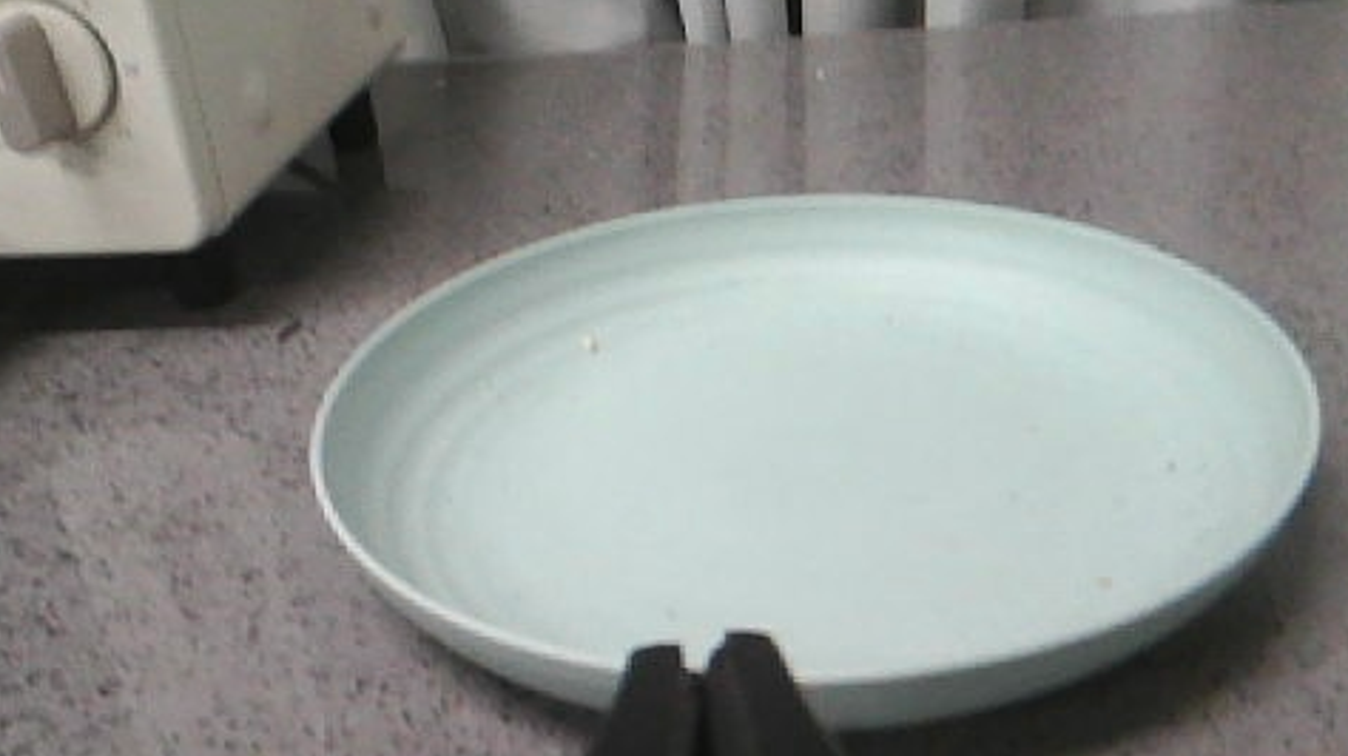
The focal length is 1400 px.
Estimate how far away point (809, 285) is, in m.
0.38
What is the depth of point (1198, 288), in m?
0.32
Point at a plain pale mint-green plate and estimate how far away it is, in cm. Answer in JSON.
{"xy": [945, 444], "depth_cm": 30.8}
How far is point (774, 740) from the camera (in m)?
0.09
